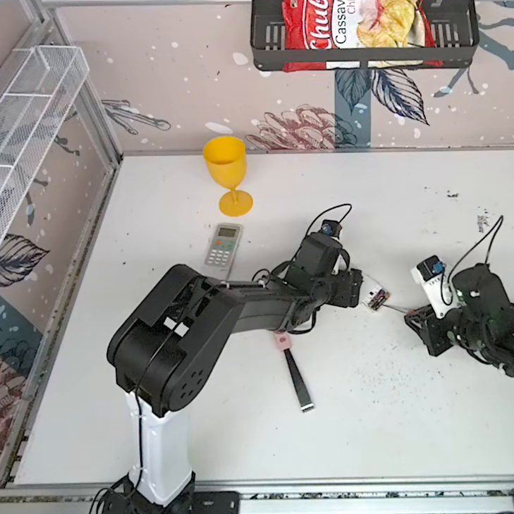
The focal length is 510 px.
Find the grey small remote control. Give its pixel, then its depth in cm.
(225, 244), 105.9 cm
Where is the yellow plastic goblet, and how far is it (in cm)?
(226, 156), 104.8 cm
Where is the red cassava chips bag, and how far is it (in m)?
(333, 17), 0.885 m
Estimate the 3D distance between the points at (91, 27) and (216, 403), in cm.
75.6
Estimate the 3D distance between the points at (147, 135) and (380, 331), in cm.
72.4
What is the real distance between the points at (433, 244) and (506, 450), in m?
0.40
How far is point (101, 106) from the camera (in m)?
1.17
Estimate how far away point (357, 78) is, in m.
1.14
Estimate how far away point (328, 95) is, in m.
1.17
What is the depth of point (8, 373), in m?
0.89
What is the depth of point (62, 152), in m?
1.07
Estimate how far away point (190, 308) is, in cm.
57.0
